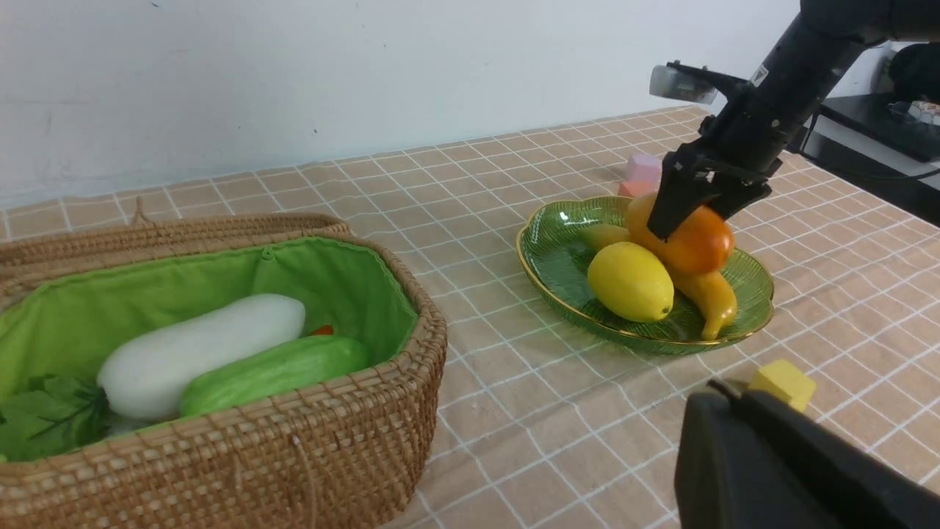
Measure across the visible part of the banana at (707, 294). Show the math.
Physical span ≈ 3.7 cm
Edge pixels: (693, 302), (728, 283)
Span in the image = sqrt((728 - 693)^2 + (302 - 283)^2) = 40 px
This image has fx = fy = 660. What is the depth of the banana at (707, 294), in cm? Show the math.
Distance from the camera = focal length * physical span / span in the image = 660 * 3.7 / 40 = 61.0 cm
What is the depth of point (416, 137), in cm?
92.1
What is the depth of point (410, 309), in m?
0.42
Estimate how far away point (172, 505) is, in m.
0.32
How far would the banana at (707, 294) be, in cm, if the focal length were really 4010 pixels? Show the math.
Distance from the camera = focal length * physical span / span in the image = 4010 * 3.7 / 40 = 370.9 cm
